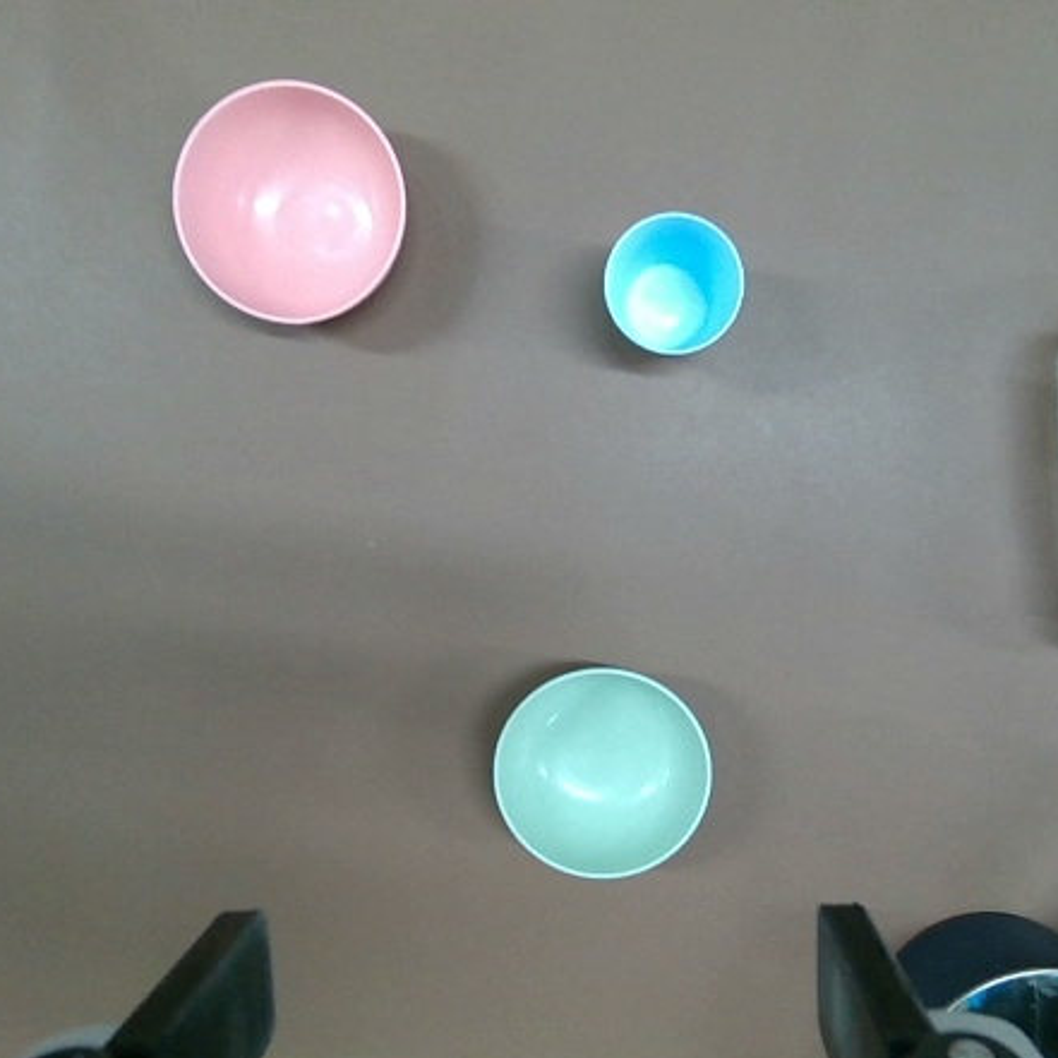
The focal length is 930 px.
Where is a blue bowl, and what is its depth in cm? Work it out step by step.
Position in the image: (675, 281)
Edges: (674, 212), (674, 353)
Span in pixels = 353 - 212 = 141 px
Real span: about 8.3 cm
Depth = focal length * real span / span in pixels = 930 * 8.3 / 141 = 54.7 cm
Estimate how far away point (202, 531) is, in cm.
60.6
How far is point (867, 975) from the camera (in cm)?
12.3
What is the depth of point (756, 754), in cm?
62.1
